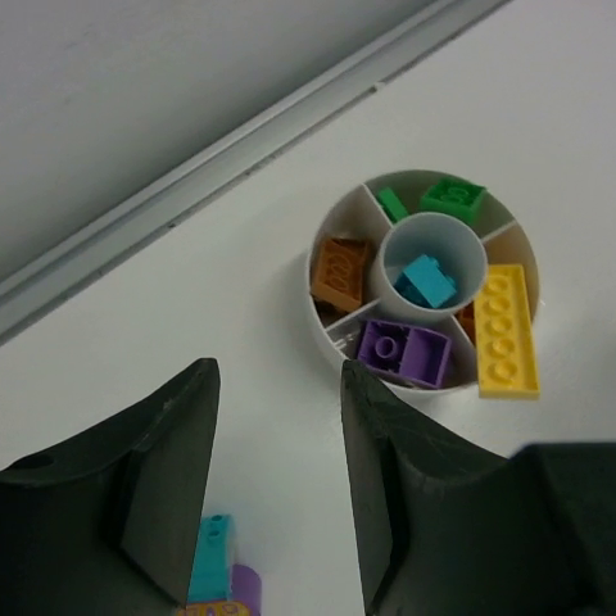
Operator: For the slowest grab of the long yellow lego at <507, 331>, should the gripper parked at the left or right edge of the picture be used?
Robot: left
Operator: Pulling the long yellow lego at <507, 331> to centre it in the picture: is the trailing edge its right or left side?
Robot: right
